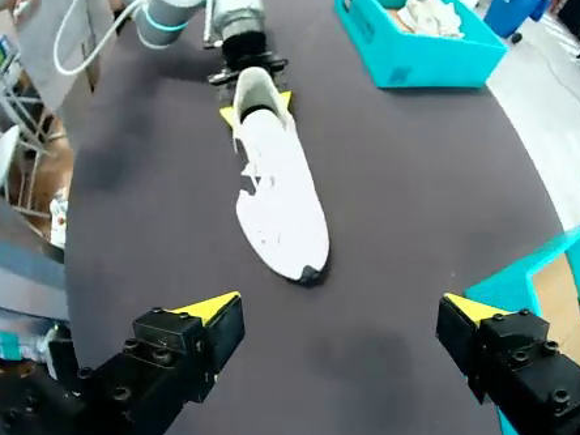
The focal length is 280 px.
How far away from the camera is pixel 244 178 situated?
0.362m

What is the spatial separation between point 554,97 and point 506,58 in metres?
0.693

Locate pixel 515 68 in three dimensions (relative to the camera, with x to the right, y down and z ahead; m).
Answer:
(2.135, -1.460, 1.711)

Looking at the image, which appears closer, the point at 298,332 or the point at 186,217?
the point at 298,332

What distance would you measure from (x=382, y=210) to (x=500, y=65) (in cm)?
259.4

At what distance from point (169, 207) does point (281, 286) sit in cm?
21.0

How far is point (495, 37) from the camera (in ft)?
1.260

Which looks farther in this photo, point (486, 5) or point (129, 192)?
point (486, 5)

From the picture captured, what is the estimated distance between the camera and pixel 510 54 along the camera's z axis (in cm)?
179.5

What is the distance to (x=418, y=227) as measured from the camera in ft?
1.269

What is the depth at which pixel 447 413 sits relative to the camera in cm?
28.5

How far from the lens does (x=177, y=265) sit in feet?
1.221

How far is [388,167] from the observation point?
42.3 centimetres

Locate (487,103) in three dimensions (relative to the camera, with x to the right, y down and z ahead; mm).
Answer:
(458, -269, 485)

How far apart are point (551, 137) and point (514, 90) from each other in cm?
53.8

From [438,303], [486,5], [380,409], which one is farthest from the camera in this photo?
[486,5]

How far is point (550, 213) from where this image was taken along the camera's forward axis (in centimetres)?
38.8

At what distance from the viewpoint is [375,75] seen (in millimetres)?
475

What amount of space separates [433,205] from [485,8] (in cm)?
392.7

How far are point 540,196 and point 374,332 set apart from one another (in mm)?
460

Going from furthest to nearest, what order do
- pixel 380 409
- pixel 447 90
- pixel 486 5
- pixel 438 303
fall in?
pixel 486 5
pixel 447 90
pixel 438 303
pixel 380 409

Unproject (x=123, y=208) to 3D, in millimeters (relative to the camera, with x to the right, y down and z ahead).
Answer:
(-282, -10, 401)

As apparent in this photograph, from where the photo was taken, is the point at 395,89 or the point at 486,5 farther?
the point at 486,5
